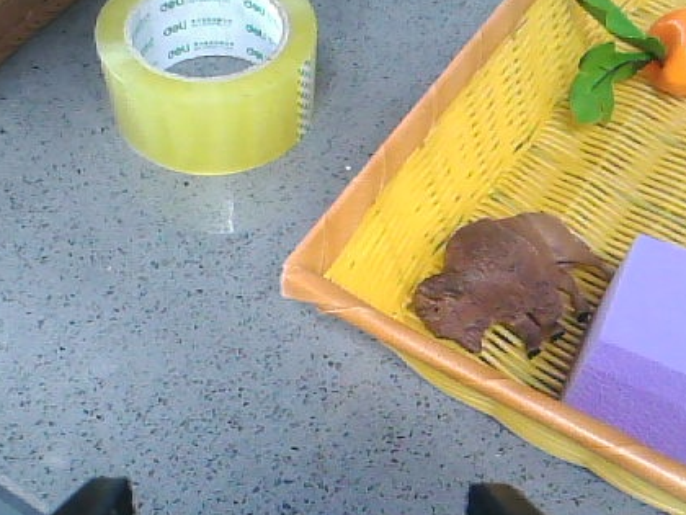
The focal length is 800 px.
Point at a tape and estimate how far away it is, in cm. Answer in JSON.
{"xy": [224, 123], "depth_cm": 39.1}
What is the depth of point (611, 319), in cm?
28.3
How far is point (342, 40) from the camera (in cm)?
47.1
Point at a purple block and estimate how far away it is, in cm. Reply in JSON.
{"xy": [685, 358], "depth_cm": 27.4}
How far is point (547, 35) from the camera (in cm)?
39.5
